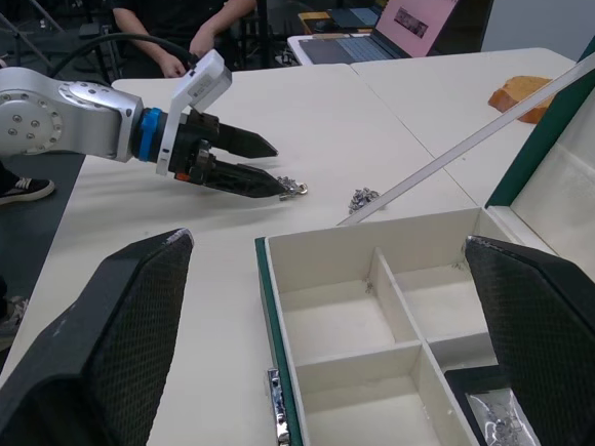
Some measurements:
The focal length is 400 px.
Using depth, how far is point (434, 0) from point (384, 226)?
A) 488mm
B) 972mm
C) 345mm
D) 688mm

B

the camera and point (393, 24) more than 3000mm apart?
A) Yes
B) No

B

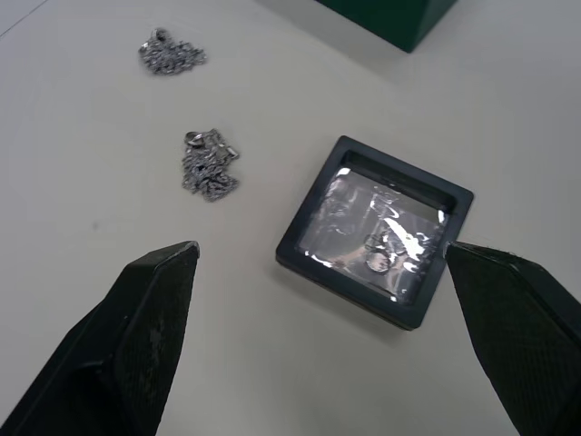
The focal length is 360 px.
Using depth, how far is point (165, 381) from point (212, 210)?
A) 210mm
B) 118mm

B

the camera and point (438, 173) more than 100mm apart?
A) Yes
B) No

A

